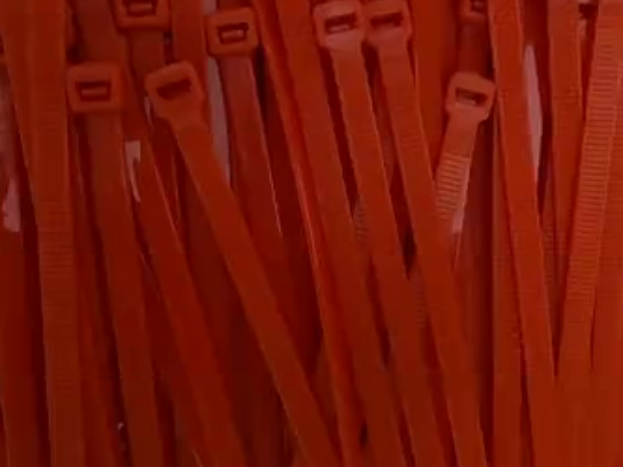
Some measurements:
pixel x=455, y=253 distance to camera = 14.6 centimeters
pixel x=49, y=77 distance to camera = 12.5 centimeters
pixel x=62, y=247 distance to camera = 13.1 centimeters
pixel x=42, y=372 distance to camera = 13.8 centimeters
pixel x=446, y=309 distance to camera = 14.5 centimeters
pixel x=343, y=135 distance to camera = 14.0 centimeters
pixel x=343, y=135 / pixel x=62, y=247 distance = 5.5 centimeters
